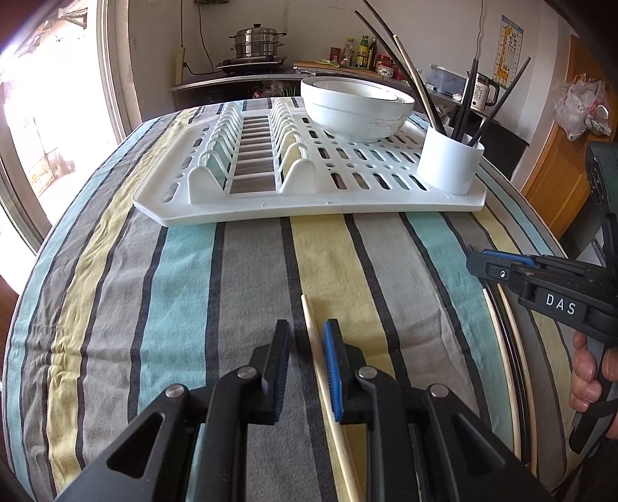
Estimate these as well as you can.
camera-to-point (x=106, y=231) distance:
172 mm.
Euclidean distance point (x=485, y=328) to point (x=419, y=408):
119 mm.
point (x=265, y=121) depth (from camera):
322 mm.
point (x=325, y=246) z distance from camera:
170 mm.
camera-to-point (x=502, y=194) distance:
265 mm.
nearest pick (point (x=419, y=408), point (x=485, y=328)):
Point (x=419, y=408).
